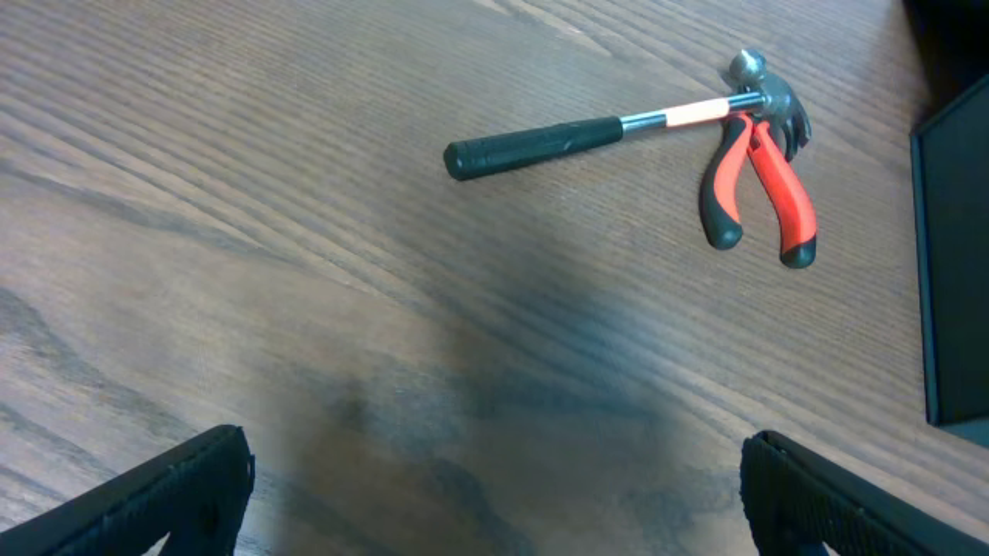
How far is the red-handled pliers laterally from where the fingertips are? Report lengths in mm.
Best guess: 122 millimeters right.
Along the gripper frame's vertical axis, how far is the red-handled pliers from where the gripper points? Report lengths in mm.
29 millimeters up.
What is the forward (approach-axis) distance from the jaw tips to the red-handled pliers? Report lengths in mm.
About 181 millimeters, forward only.
